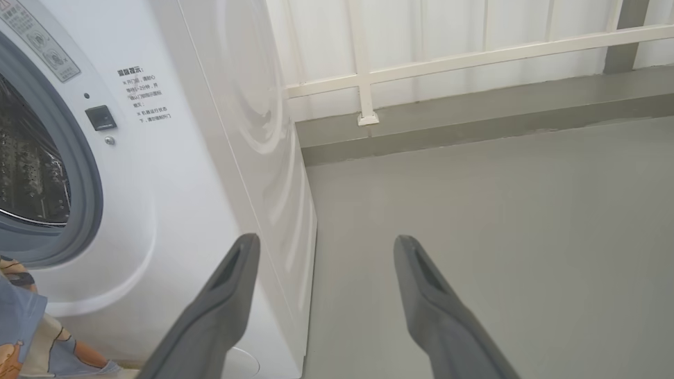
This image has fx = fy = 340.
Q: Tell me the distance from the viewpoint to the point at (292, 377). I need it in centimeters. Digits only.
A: 52.7
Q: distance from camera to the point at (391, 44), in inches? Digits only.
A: 47.0
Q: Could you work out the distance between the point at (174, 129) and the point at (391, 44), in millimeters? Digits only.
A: 1041
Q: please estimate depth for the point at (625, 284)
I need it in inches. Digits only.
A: 24.2
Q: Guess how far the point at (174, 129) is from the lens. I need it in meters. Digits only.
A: 0.304
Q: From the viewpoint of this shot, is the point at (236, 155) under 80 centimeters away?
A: yes
